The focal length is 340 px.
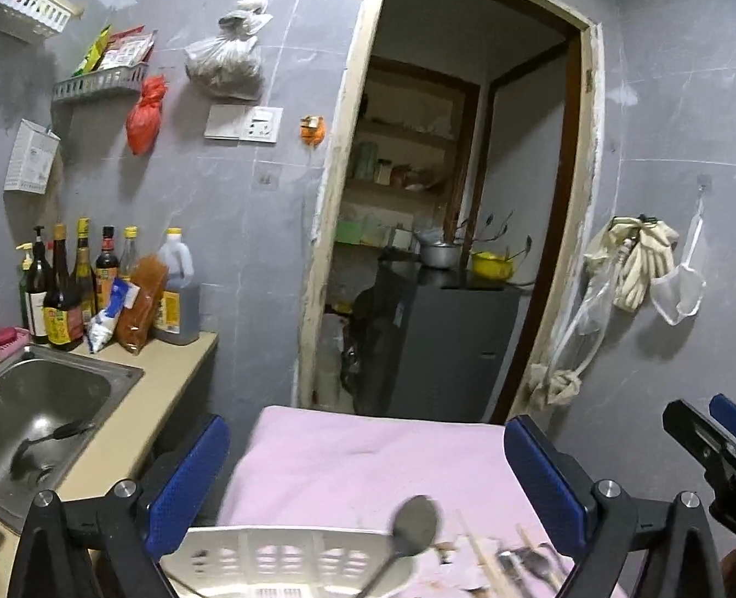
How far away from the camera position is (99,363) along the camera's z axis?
50.4 cm

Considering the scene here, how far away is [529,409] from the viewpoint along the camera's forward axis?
96.5 cm

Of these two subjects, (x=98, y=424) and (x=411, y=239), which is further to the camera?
(x=411, y=239)

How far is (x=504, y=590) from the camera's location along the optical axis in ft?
0.80

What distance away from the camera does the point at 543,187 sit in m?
1.25

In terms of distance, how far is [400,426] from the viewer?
0.55 metres

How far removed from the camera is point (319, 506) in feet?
1.13

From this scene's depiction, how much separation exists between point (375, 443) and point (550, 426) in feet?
2.67

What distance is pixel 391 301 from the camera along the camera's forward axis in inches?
55.88

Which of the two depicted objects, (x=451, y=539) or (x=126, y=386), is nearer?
(x=451, y=539)

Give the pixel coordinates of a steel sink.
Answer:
[28,416]

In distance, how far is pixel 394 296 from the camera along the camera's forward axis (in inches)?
54.86

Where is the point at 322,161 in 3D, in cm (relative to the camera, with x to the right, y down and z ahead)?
(-10.0, -30.8, 70.6)

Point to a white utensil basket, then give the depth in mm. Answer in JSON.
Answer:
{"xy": [291, 575], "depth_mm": 216}

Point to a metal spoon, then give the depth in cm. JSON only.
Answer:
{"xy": [411, 526], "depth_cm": 19.4}

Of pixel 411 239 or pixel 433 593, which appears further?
pixel 411 239

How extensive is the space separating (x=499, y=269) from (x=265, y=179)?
1.03m

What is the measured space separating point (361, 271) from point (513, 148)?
113.8 cm

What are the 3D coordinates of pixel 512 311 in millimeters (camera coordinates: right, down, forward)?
(599, 44, 1318)

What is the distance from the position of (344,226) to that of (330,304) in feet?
1.55
